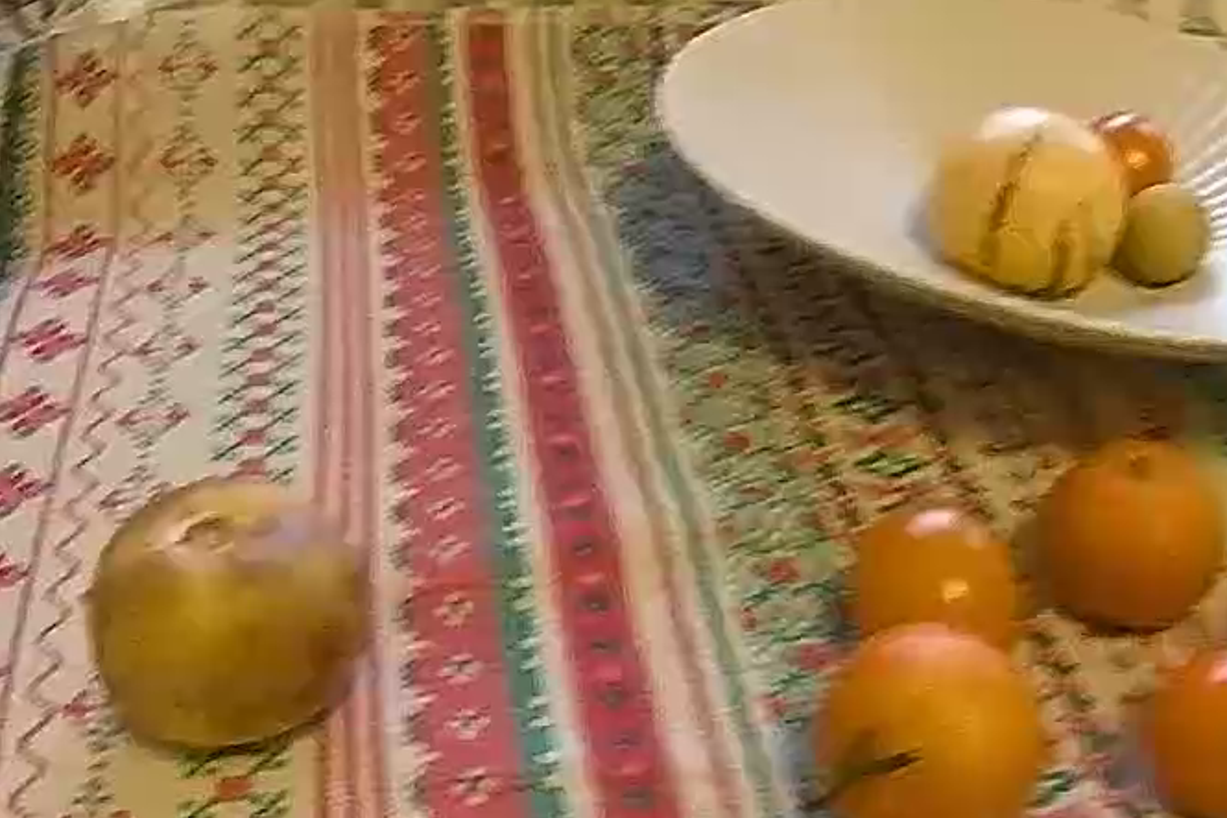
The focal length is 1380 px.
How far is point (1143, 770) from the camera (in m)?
0.229
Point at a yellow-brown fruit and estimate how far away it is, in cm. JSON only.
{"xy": [231, 612], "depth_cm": 21.9}
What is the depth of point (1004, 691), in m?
0.204
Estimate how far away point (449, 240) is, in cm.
37.3
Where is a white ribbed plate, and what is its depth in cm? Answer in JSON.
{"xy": [786, 117], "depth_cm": 36.2}
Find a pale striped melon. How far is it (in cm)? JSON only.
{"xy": [1026, 202], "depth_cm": 31.1}
